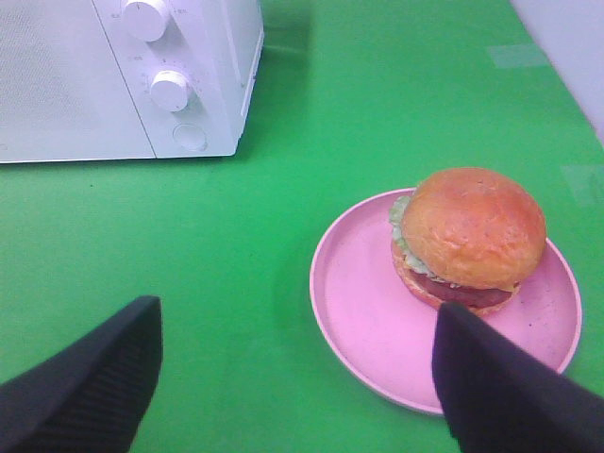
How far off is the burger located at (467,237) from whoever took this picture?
0.319 m.

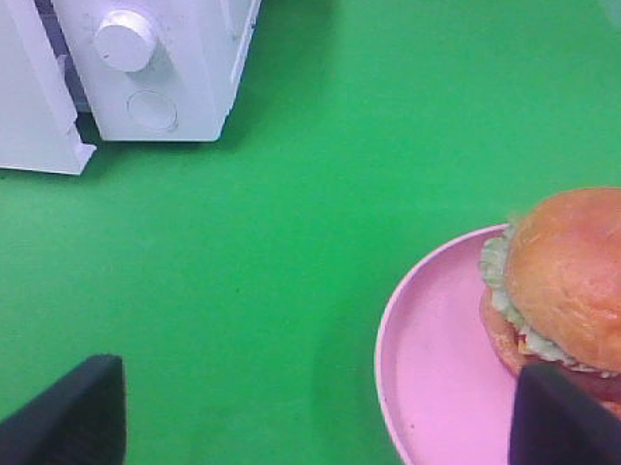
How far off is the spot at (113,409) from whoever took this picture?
0.111 m.

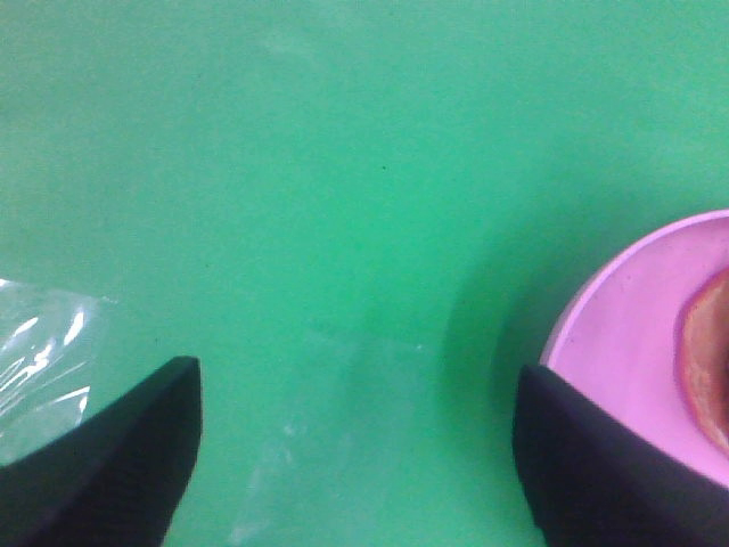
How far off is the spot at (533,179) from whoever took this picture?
0.279 m.

